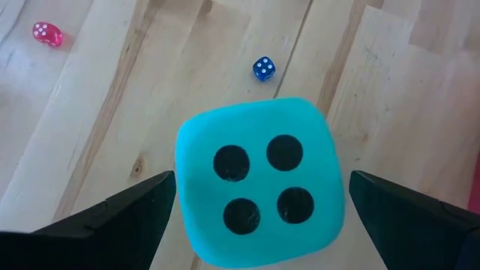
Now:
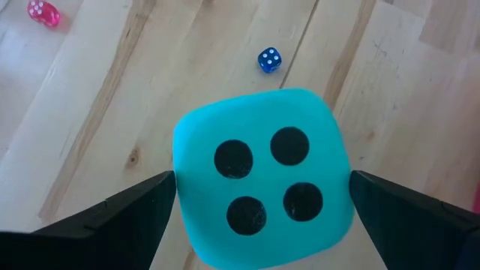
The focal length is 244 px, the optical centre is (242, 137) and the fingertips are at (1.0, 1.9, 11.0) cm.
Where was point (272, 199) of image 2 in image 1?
[266, 202]
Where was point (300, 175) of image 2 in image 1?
[293, 180]
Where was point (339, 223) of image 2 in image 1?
[329, 226]
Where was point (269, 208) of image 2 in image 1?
[263, 209]
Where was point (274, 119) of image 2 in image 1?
[271, 127]
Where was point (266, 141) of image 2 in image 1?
[263, 147]
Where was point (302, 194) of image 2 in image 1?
[295, 198]
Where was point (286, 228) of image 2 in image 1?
[278, 229]
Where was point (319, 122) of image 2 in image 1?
[313, 130]
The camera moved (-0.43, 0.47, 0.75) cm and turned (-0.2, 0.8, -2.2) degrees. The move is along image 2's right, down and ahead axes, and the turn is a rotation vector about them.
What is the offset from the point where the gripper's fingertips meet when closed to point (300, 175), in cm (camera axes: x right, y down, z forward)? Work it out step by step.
Match in image 1: (293, 180)
Lens distortion: small
Without the rotation = (293, 180) rotated by (0.2, -0.8, 2.2) degrees = (288, 181)
Shift in x = 288 - 300 = -12 px
Pixels from centre = 288 - 242 = 46 px
Depth = (focal length · move right - pixels from centre · move ahead) / shift = (244 · (-0.43) - 46 · 0.75) / (-12) = (-104.92 - 34.5) / (-12) = -139.42 / (-12) = 11.6 cm
Right of the camera = (x - centre x) · depth / focal length = (300 - 242) · 11.6 / 244 = 2.8 cm
Down from the camera = (y - centre y) · depth / focal length = (175 - 137) · 11.6 / 244 = 1.8 cm
Offset = (right, down, depth) - fingertips = (2.8, 1.8, 11.6) - (1.0, 1.9, 11.0) = (1.8, -0.1, 0.6) cm
Between the fingers? maybe
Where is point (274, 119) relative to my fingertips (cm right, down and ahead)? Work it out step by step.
Match in image 1: (271, 127)
Lens distortion: small
Without the rotation = (271, 127) rotated by (0.2, -0.8, 2.2) degrees = (268, 127)
Shift in y = 127 - 119 = 8 px, too small to triangulate
Depth ≈ 11.4 cm
Right of the camera = (x - centre x) · depth / focal length = (274 - 242) · 11.4 / 244 = 1.5 cm
Down from the camera = (y - centre y) · depth / focal length = (119 - 137) · 11.4 / 244 = -0.8 cm
Offset = (right, down, depth) - fingertips = (1.5, -0.8, 11.4) - (1.0, 1.9, 11.0) = (0.5, -2.7, 0.4) cm
Between the fingers? no
